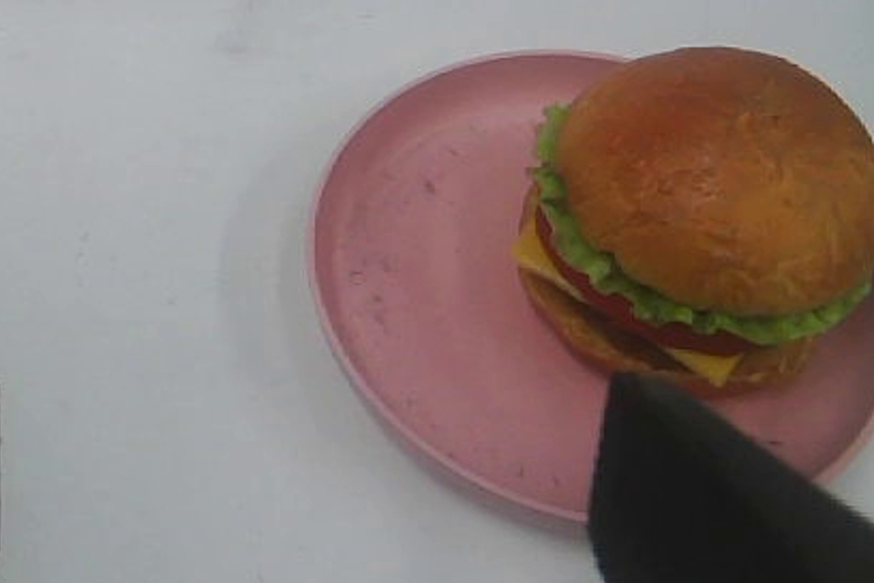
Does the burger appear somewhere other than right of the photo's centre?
No

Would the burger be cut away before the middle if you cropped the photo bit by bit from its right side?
Yes

